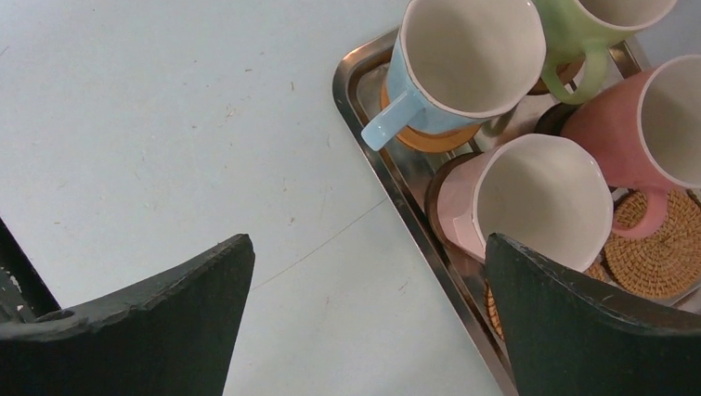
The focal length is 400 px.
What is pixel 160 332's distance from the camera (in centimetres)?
8.6

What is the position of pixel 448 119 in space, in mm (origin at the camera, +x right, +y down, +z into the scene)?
(57, -45, 227)

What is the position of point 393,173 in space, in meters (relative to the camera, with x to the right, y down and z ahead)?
(0.035, -0.020, 0.324)

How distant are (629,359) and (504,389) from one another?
0.300m

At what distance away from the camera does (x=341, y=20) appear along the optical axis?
0.330 metres

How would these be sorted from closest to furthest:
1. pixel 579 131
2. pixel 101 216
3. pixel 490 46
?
1. pixel 490 46
2. pixel 579 131
3. pixel 101 216

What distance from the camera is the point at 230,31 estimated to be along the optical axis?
0.326 m

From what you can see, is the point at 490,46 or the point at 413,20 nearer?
the point at 413,20

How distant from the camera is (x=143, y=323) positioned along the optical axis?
0.081 metres

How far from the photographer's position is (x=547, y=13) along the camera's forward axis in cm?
25.0

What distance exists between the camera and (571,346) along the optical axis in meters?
0.085

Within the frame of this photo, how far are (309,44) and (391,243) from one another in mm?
177

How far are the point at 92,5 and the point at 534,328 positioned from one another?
0.381 m

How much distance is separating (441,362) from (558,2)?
27.9 cm

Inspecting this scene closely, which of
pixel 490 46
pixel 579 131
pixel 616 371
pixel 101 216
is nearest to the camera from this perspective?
pixel 616 371

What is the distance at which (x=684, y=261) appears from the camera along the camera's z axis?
1.099ft

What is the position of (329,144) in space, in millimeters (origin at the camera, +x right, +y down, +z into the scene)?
(-17, -44, 328)

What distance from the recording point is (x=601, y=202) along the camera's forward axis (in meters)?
0.217

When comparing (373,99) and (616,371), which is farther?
(373,99)

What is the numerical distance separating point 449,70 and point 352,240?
0.496 feet

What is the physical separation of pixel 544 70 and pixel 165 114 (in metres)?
0.295

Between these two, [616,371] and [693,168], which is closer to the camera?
[616,371]

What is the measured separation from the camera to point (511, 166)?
9.12 inches
